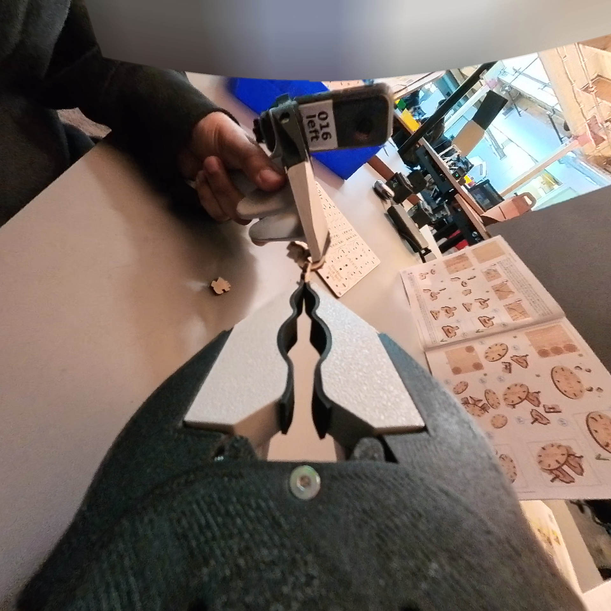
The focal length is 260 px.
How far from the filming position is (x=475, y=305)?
1.269ft

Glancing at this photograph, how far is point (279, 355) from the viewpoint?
0.09 m

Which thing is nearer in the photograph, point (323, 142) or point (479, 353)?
point (323, 142)

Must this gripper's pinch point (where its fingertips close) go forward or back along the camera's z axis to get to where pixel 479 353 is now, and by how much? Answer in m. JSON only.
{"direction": "forward", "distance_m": 0.196}

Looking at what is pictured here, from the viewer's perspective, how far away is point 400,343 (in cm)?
35.8

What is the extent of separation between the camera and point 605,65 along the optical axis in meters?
4.28

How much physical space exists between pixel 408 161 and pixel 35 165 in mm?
4129

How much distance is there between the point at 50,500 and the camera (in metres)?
0.11

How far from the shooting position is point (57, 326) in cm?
13.7

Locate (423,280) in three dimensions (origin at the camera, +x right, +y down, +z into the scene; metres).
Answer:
(0.214, -0.046, 0.466)

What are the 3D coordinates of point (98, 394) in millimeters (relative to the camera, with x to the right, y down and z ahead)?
(-108, 47, 134)

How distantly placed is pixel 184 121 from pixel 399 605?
28.3 centimetres

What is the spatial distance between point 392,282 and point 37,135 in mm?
444

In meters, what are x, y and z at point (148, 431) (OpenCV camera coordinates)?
(-0.038, 0.031, 0.062)

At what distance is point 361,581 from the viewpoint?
0.127 ft

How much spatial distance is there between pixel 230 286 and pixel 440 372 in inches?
12.23

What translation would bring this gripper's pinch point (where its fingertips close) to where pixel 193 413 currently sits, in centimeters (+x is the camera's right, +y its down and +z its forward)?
(-2.9, 4.2, -8.6)

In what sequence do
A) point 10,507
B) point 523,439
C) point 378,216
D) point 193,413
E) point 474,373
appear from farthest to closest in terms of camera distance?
point 378,216 → point 474,373 → point 523,439 → point 10,507 → point 193,413

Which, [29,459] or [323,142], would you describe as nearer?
[29,459]

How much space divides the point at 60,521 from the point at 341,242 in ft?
1.26

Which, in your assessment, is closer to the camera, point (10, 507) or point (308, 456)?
point (10, 507)

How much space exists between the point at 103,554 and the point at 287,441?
15.6 cm

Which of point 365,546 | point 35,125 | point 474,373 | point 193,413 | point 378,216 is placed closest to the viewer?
point 365,546

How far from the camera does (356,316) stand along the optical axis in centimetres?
10.3

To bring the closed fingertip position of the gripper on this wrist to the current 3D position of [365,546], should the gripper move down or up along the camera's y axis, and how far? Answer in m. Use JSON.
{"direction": "down", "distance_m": 0.054}

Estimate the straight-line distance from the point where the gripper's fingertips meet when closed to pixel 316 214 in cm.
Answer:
4.3

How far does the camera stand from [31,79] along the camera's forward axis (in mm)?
183
